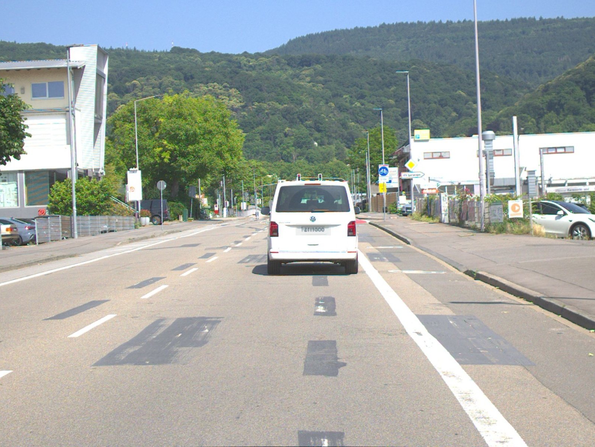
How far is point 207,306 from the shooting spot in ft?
62.4

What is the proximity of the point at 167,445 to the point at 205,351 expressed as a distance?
5.08 metres

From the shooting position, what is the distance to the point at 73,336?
49.3 feet

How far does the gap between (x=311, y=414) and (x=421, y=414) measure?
777mm

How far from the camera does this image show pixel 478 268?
27984mm

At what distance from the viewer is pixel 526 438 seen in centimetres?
818

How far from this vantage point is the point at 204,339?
14.4 metres

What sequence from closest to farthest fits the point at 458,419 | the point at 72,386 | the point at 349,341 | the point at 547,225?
the point at 458,419
the point at 72,386
the point at 349,341
the point at 547,225

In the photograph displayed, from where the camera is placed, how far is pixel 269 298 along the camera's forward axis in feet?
66.5

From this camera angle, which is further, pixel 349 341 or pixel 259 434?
pixel 349 341

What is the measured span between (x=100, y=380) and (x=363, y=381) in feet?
7.47

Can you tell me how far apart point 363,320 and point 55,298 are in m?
7.33

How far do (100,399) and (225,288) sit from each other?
1284cm

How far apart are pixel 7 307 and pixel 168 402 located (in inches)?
474

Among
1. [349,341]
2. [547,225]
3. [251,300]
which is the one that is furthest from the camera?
[547,225]

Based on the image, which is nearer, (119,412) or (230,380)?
(119,412)

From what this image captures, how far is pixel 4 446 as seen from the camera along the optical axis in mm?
8070

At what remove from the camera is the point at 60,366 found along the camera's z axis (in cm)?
1201

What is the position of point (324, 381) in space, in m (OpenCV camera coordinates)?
(0.22, 1.32, 10.74)

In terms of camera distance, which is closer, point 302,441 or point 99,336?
point 302,441

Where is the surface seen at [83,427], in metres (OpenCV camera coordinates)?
(-1.45, 1.37, 8.64)

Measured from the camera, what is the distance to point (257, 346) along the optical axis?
13734 millimetres

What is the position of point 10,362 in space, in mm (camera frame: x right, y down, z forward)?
(-2849, 1368, 12624)
